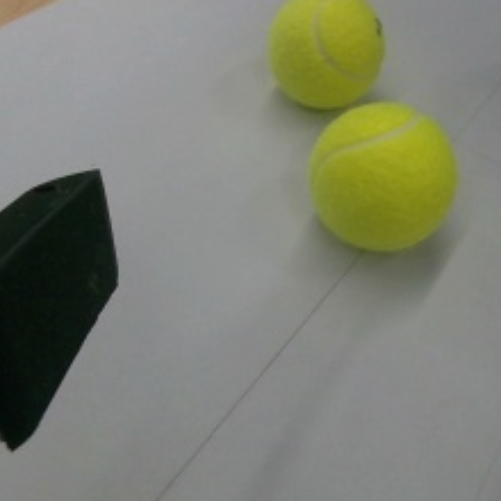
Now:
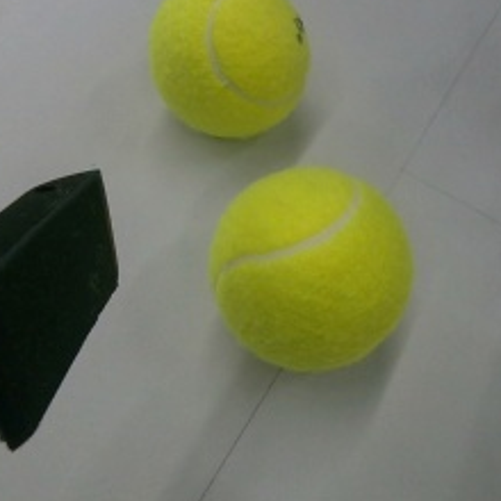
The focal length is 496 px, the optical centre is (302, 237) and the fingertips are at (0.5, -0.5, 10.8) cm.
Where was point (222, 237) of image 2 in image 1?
[321, 144]
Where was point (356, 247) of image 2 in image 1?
[416, 142]
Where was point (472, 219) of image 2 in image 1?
out of view
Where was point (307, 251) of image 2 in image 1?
[383, 141]
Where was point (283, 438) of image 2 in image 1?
[355, 303]
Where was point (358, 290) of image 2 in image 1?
[417, 170]
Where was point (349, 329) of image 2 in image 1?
[410, 198]
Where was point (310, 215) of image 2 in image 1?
[385, 121]
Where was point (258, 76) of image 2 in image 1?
[348, 54]
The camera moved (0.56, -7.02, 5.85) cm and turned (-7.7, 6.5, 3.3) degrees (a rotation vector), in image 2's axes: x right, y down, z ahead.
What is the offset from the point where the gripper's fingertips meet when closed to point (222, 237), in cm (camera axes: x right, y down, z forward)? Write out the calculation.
In image 1: (321, 144)
Lens distortion: small
Corrected for the turn = (321, 144) rotated by (7.7, -6.5, -3.3) degrees = (257, 73)
Parallax in y = 73 - 237 = -164 px
Pixels from centre = 73 - 237 = -164 px
Depth = (focal length * move down - pixels from centre * move ahead) / parallax = (496 * (-7.02) - (-164) * 5.85) / (-164) = (-3481.92 - (-959.4)) / (-164) = -2522.52 / (-164) = 15.4 cm
Right of the camera = (x - centre x) * depth / focal length = (222 - 302) * 15.4 / 496 = -2.5 cm
Down from the camera = (y - centre y) * depth / focal length = (237 - 237) * 15.4 / 496 = 0.0 cm
From the fingertips = (right, down, depth) - fingertips = (-2.5, 0.0, 15.4) - (0.5, -0.5, 10.8) = (-3.0, 0.5, 4.6) cm
Between the fingers? no
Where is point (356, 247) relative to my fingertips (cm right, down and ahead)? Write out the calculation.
In image 1: (416, 142)
Lens distortion: small
Corrected for the turn = (416, 142) rotated by (7.7, -6.5, -3.3) degrees = (353, 68)
Parallax in y = 68 - 247 = -179 px
Pixels from centre = 68 - 237 = -169 px
Depth = (focal length * move down - pixels from centre * move ahead) / parallax = (496 * (-7.02) - (-169) * 5.85) / (-179) = (-3481.92 - (-988.65)) / (-179) = -2493.27 / (-179) = 13.9 cm
Right of the camera = (x - centre x) * depth / focal length = (356 - 302) * 13.9 / 496 = 1.5 cm
Down from the camera = (y - centre y) * depth / focal length = (247 - 237) * 13.9 / 496 = 0.3 cm
From the fingertips = (right, down, depth) - fingertips = (1.5, 0.3, 13.9) - (0.5, -0.5, 10.8) = (1.0, 0.8, 3.1) cm
Between the fingers? no
